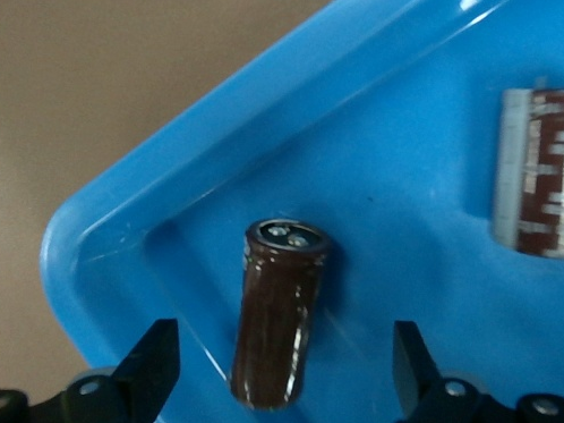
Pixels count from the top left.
If the robot picked up the dark brown capacitor at (284, 251) and carried it over to the electrolytic capacitor at (556, 132), would it move up or down in the image?
A: up
B: down
A
Getting the dark brown capacitor at (284, 251) to the electrolytic capacitor at (556, 132) means moving it which way on screen, right or left?
A: left
B: right
B
